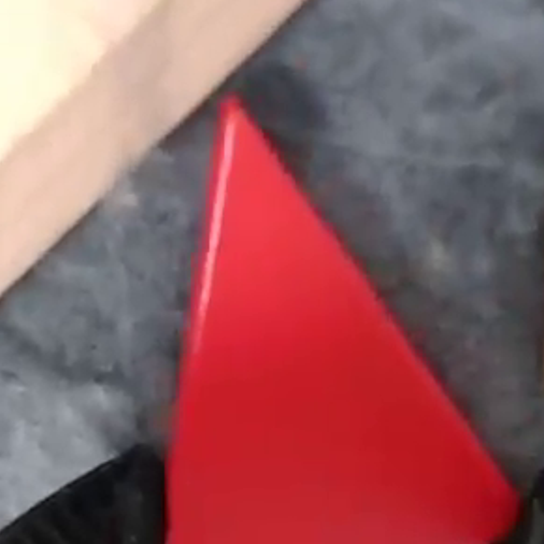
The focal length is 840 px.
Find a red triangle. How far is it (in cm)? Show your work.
Position in the image: (331, 483)
Opposite edges: (175, 428), (497, 472)
Apparent size = √((497 − 175)² + (472 − 428)²) = 325 px
Actual size ≈ 4.3 cm
Depth = focal length × actual size / apparent size = 840 × 4.3 / 325 = 11.1 cm
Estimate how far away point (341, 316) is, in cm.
10.3
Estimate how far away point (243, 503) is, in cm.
11.3
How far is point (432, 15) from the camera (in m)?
0.09
